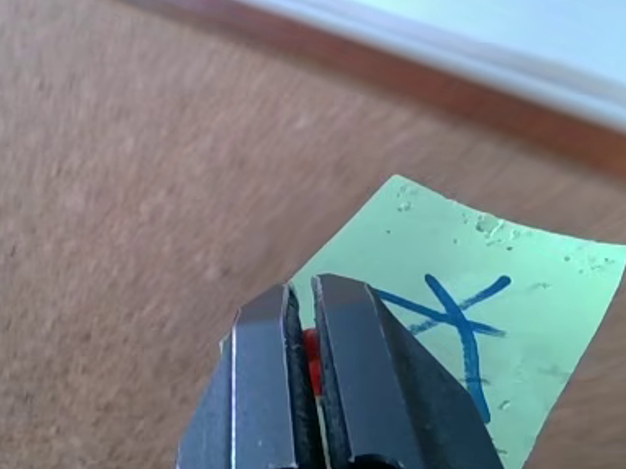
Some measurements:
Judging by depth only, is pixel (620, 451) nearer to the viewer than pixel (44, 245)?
Yes.
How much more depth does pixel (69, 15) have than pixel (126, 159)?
0.047 meters farther.
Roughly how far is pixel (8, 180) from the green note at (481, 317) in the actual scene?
That's roughly 0.152 meters.
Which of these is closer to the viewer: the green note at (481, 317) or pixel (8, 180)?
The green note at (481, 317), by the look of it.
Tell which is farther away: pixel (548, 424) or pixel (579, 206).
That would be pixel (579, 206).
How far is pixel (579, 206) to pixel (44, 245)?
They're about 0.155 meters apart.
